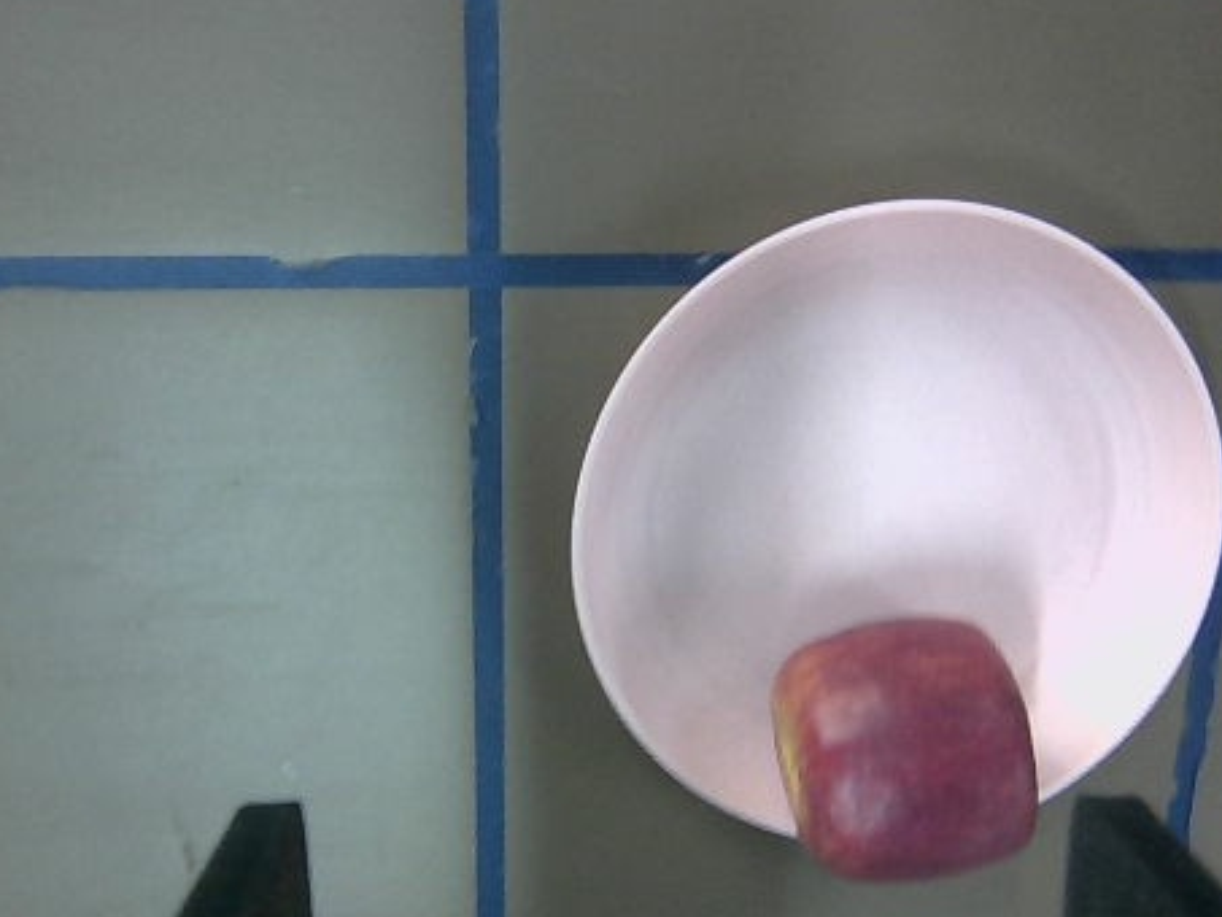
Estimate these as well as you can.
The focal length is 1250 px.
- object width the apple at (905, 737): 7.1 centimetres.
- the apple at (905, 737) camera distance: 35.2 centimetres.
